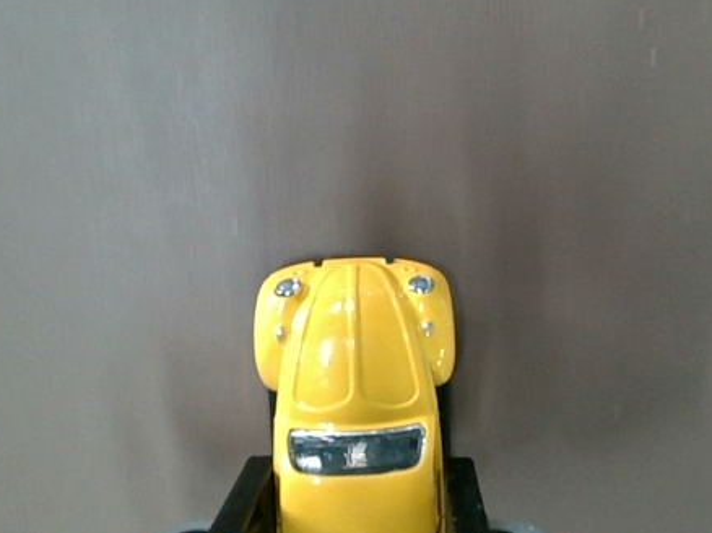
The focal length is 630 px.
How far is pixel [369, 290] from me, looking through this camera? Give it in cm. 13.9 centimetres
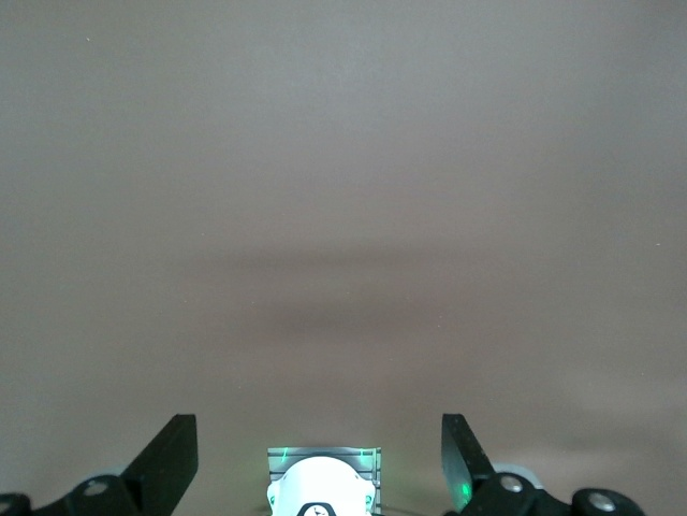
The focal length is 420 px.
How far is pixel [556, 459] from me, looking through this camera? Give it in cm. 72.3 centimetres
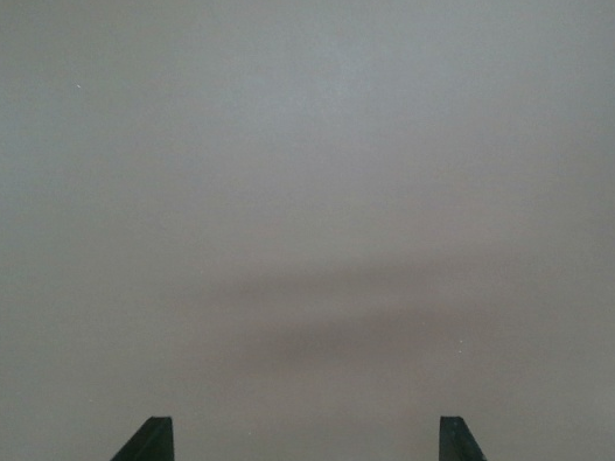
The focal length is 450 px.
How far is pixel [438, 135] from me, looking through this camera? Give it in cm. 58.5 centimetres
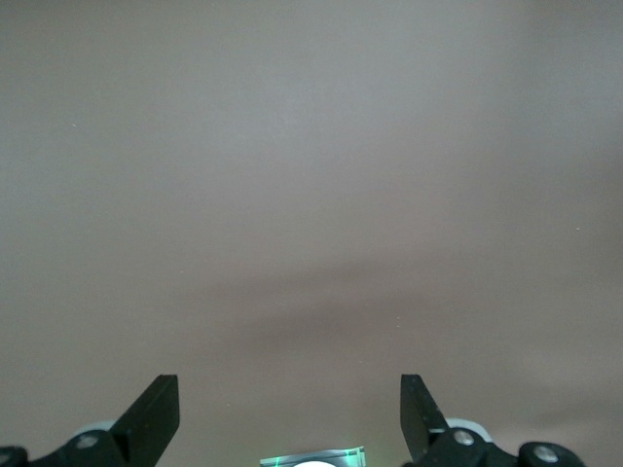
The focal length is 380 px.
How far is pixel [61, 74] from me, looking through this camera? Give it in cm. 58.3 centimetres
